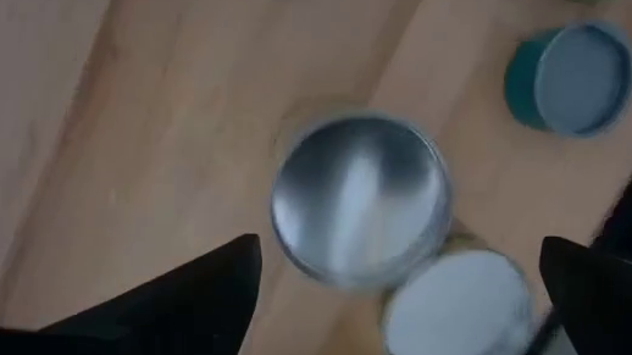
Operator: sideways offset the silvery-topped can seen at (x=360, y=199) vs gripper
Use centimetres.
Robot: left by 1.5 centimetres
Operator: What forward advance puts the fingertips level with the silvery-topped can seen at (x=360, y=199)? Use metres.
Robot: about 0.040 metres
